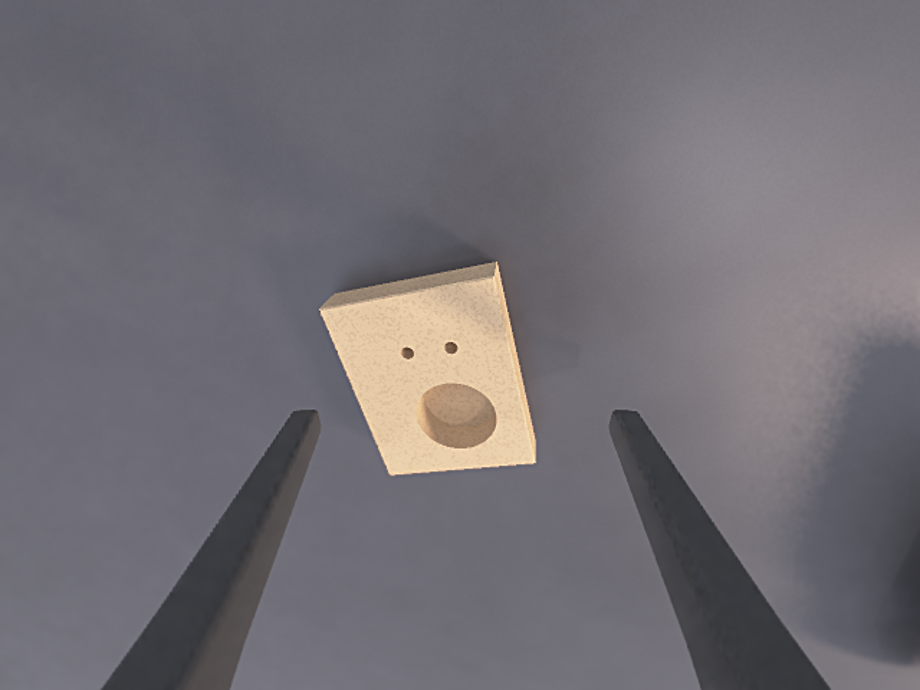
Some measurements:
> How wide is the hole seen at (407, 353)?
0.4 cm.
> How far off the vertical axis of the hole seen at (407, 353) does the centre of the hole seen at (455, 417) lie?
2.8 cm.
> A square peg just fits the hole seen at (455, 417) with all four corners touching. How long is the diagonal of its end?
2.7 cm.
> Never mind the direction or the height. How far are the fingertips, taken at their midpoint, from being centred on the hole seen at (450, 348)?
1.2 cm.
